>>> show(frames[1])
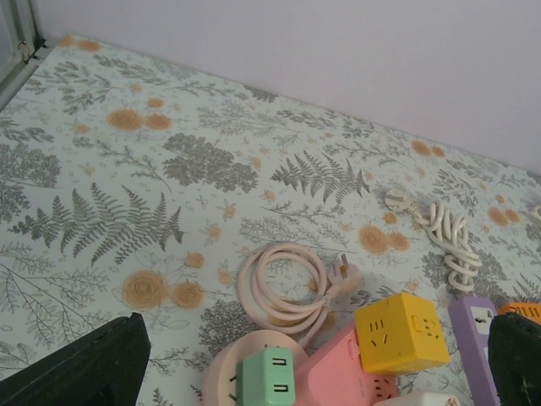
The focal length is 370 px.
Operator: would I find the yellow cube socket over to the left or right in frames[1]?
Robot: right
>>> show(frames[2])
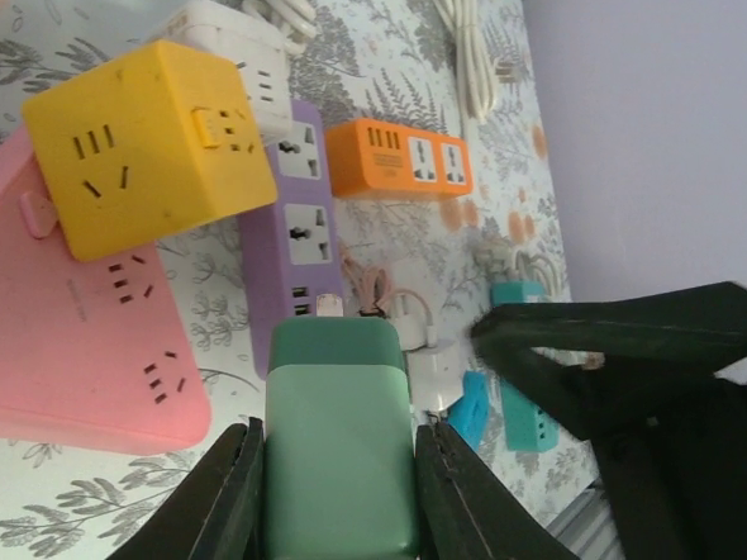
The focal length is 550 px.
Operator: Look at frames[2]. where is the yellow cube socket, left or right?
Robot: left
